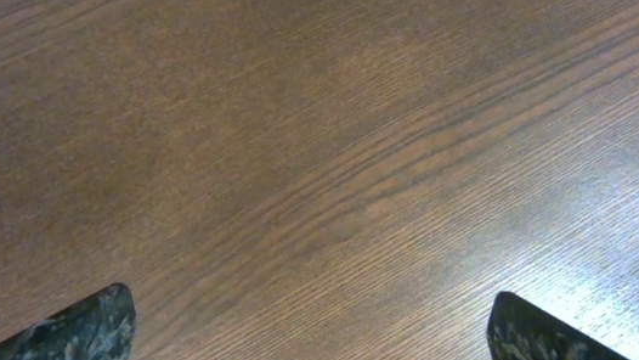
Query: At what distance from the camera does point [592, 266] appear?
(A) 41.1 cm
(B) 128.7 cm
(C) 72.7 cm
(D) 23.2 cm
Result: (D) 23.2 cm
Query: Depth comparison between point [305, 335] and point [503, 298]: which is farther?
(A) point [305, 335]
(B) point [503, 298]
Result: (A) point [305, 335]
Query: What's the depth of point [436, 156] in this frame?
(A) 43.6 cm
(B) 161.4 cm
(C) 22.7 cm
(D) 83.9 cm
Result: (C) 22.7 cm
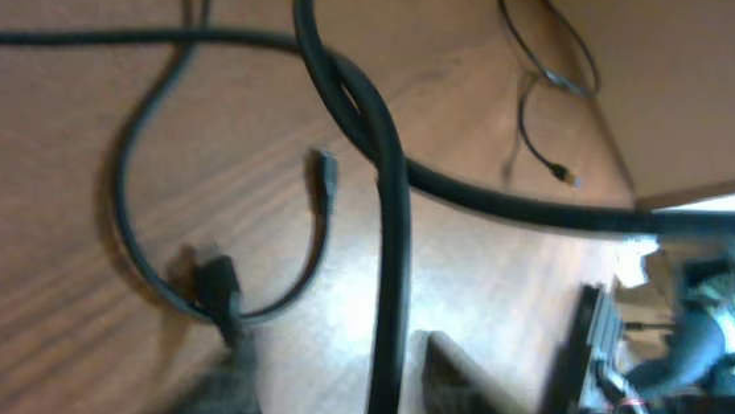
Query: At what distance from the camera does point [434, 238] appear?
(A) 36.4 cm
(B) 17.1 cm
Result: (A) 36.4 cm
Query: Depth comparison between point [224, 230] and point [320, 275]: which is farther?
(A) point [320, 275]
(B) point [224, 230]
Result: (A) point [320, 275]
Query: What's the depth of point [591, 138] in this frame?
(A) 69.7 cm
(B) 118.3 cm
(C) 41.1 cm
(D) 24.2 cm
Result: (A) 69.7 cm
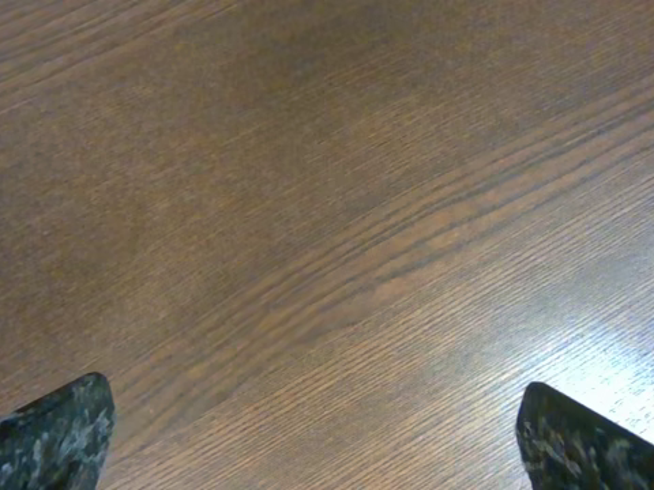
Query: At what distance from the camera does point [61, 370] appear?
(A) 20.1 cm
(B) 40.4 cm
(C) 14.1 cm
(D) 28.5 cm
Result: (A) 20.1 cm
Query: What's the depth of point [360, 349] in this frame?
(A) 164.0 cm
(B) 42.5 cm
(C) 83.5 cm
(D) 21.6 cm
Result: (D) 21.6 cm
